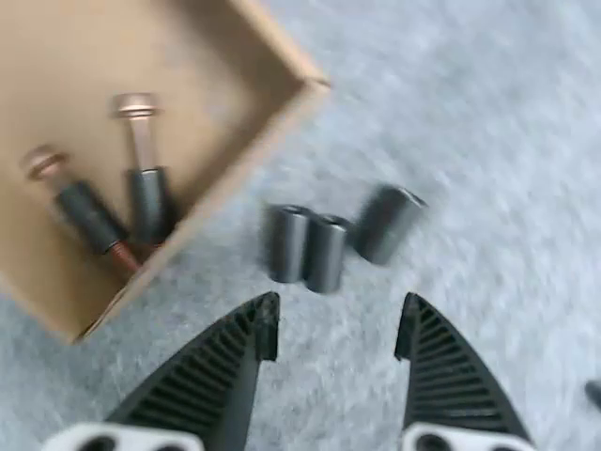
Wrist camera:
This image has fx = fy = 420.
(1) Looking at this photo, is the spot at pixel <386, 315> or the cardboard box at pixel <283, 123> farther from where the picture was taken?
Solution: The spot at pixel <386, 315>.
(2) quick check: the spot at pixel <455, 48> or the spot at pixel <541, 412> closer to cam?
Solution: The spot at pixel <455, 48>.
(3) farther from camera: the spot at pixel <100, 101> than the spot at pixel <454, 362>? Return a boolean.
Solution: True
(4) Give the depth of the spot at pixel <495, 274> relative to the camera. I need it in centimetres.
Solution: 19.6 cm.
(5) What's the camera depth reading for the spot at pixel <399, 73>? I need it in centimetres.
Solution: 18.1 cm.
